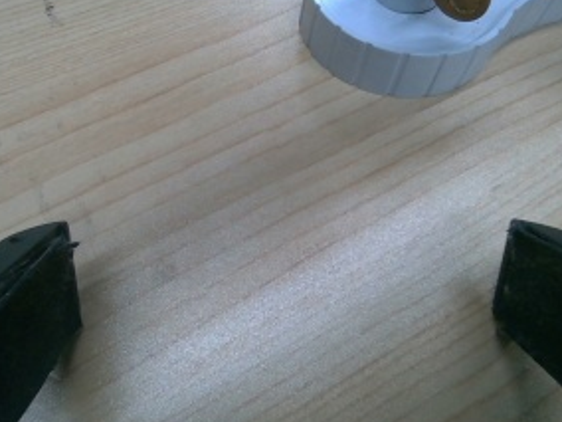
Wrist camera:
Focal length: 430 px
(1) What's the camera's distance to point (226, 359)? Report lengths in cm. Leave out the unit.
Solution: 9.1
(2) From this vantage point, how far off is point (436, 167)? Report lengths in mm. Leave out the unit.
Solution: 117
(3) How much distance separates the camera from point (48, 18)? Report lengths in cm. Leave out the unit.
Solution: 13.3
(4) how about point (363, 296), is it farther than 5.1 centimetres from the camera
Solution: yes
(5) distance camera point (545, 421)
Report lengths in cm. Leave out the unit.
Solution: 9.1
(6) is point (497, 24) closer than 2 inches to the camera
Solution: no
